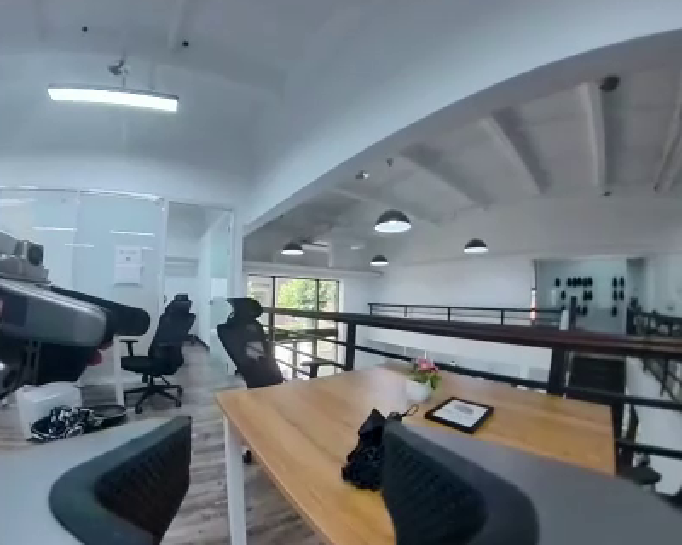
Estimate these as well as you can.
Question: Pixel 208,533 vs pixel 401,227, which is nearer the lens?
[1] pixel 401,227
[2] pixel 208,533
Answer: [2] pixel 208,533

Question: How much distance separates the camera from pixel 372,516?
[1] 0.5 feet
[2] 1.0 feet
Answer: [2] 1.0 feet

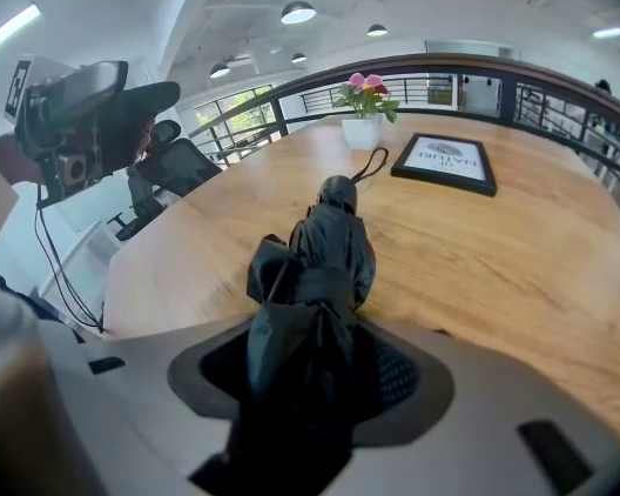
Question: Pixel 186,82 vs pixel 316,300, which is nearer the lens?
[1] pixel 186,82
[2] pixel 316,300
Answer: [2] pixel 316,300

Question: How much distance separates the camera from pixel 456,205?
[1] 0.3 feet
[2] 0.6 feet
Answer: [2] 0.6 feet

